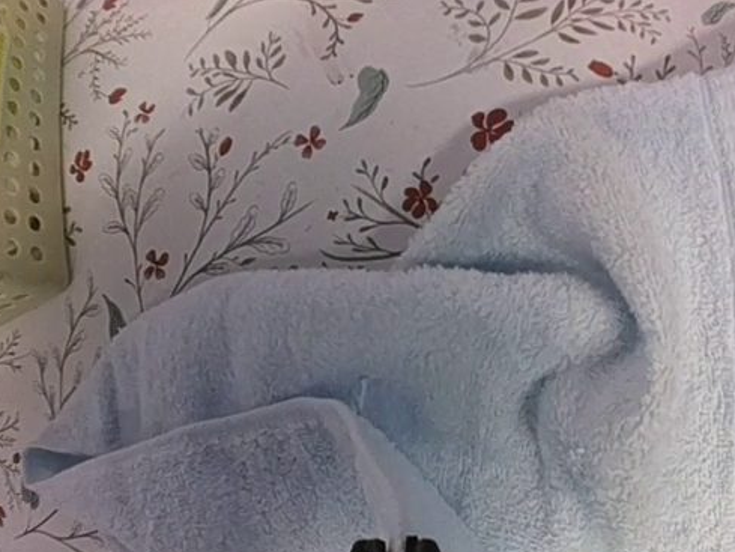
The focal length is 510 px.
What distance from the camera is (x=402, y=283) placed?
13.7 cm

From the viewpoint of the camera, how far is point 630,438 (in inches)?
4.39

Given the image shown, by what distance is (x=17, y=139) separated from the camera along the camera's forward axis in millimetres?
202

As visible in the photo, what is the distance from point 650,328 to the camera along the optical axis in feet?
0.372

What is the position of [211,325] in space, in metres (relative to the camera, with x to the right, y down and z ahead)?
(-0.052, 0.016, 0.164)

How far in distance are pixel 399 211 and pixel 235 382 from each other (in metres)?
0.080

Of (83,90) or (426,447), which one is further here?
(83,90)

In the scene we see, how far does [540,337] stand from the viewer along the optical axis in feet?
0.438

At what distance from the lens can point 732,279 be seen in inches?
4.50

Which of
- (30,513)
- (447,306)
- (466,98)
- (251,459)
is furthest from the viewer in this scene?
(30,513)

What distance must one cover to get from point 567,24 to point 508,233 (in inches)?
3.68

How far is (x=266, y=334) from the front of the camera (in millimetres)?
153

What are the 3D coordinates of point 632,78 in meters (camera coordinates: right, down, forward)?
(0.094, -0.072, 0.159)

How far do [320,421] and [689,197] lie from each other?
126mm

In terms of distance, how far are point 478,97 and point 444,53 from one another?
23 mm

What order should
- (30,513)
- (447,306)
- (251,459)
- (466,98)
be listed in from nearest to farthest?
(447,306) < (251,459) < (466,98) < (30,513)

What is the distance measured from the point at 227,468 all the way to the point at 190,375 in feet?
0.112

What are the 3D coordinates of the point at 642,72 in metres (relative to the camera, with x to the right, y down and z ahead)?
(0.099, -0.075, 0.158)

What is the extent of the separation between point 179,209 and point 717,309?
199mm

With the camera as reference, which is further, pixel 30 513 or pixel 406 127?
pixel 30 513

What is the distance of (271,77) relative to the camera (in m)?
0.201

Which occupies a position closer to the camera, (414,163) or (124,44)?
(414,163)

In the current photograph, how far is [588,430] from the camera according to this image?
0.122 metres
